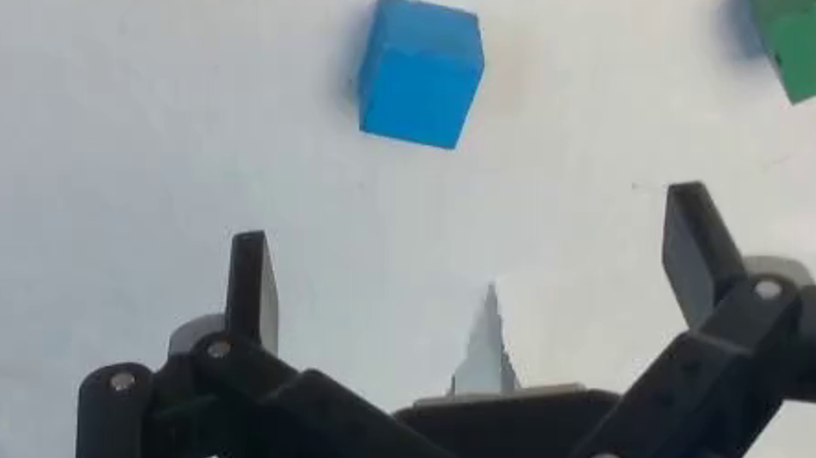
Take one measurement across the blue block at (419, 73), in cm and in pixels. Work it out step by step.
Real size ≈ 6.7 cm
Edge pixels: (405, 139), (435, 5)
Apparent size = √((435 − 405)² + (139 − 5)²) = 137 px
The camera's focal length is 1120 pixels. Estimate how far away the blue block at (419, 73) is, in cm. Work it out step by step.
Distance from the camera = focal length × real size ÷ apparent size = 1120 × 6.7 ÷ 137 = 54.8 cm
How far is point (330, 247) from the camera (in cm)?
67.1
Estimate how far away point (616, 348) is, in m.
0.728
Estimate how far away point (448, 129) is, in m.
0.552
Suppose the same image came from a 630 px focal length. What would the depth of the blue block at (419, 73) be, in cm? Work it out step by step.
Distance from the camera = focal length × real size ÷ apparent size = 630 × 6.7 ÷ 137 = 30.8 cm
